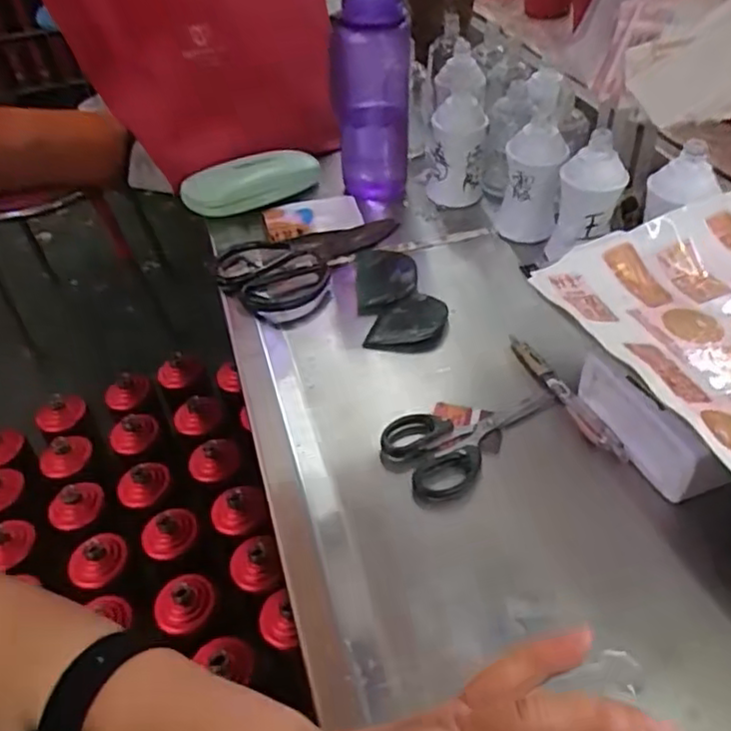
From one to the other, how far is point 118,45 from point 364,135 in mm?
246

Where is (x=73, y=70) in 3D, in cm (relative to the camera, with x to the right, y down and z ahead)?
(-99.3, -100.3, 225.2)

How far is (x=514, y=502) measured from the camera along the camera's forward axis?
45.1cm

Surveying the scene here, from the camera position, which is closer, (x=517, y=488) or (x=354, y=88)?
(x=517, y=488)

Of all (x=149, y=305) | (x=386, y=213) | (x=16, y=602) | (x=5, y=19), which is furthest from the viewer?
(x=5, y=19)

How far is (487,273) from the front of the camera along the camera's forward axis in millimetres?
630

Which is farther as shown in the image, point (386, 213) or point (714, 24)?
point (386, 213)

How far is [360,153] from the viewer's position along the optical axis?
703mm

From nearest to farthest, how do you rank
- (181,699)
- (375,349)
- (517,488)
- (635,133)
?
(181,699), (517,488), (375,349), (635,133)

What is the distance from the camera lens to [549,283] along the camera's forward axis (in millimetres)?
496

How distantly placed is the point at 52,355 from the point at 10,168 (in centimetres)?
68.2

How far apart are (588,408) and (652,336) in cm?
6.7

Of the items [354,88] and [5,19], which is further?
[5,19]

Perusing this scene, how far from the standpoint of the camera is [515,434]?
469 mm

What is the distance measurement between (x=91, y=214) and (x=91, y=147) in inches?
24.37

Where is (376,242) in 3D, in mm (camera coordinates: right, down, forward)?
(11, -120, 644)

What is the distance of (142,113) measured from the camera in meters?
0.703

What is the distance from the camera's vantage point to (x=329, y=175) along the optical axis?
748 mm

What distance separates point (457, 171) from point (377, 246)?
12.6 centimetres

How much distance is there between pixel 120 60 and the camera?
0.638 m

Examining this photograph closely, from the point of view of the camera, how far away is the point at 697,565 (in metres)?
0.404

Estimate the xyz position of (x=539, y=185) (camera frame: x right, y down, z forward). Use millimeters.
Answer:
(160, -165, 608)

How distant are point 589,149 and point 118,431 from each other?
795 millimetres
